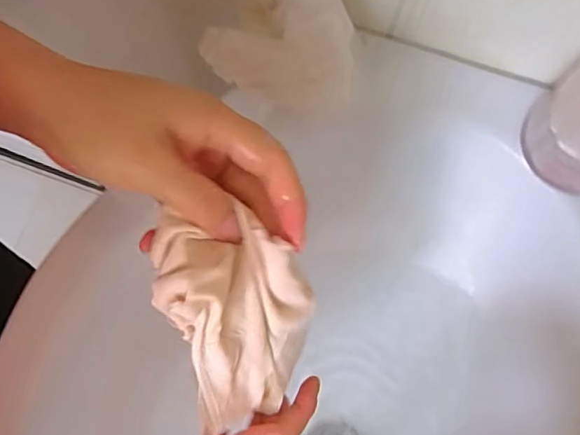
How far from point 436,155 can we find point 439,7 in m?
0.115

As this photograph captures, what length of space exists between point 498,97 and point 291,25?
0.171m

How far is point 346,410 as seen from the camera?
1.611ft

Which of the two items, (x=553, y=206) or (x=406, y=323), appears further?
(x=406, y=323)

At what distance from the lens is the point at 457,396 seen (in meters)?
0.472

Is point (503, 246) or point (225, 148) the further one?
point (503, 246)

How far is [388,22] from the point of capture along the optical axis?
41.8 centimetres

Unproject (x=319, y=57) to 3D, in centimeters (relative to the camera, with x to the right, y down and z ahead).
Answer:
(1.8, -10.1, 36.1)

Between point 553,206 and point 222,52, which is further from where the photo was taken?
point 553,206

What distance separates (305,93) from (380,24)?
9.2cm

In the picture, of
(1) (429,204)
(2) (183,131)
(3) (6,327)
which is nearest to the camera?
(2) (183,131)

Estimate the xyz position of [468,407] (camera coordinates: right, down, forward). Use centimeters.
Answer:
(15.3, 16.5, 46.6)

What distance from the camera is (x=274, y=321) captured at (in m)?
0.266

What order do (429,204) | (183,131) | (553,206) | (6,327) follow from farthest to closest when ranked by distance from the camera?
(429,204) → (553,206) → (6,327) → (183,131)

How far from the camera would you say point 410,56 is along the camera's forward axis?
1.420ft

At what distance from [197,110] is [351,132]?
0.777 ft

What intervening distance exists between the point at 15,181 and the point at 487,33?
110.0 cm

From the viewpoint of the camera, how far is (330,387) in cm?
49.7

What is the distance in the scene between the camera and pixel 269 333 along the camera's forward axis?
269mm

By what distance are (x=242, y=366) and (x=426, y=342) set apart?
0.888ft

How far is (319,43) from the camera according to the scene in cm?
35.9

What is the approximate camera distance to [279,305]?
0.872 feet

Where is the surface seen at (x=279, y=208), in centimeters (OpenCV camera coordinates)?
(-0.5, -0.4, 26.2)
